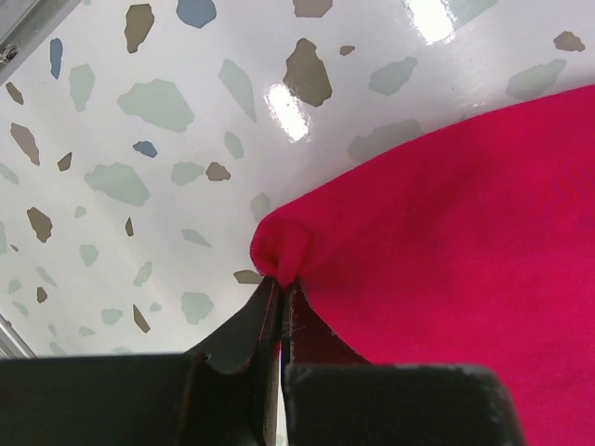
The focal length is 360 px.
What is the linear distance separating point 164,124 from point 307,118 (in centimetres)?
6.3

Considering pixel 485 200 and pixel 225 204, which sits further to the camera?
pixel 225 204

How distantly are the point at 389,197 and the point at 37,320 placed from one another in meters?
0.225

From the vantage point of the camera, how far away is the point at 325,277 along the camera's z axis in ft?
0.493

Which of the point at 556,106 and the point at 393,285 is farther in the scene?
the point at 393,285

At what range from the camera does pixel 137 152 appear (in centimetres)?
16.1

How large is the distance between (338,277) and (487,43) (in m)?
0.098

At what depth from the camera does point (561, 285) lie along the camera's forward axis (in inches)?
5.29

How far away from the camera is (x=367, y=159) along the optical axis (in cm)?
13.8

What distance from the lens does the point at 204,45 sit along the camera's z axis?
0.137 m

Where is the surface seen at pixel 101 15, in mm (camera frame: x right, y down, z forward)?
(-80, -84, 142)

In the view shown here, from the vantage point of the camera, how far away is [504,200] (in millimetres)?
127

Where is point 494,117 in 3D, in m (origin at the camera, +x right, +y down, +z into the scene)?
(0.063, -0.036, 0.118)

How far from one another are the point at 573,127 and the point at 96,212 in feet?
0.661

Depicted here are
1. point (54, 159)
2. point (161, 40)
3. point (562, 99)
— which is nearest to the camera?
point (562, 99)

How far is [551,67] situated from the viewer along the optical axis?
11.3cm

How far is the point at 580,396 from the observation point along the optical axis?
0.149m

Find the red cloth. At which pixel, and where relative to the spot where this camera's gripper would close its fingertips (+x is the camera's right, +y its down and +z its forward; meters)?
(446,214), offset (0.061, -0.029, -0.015)
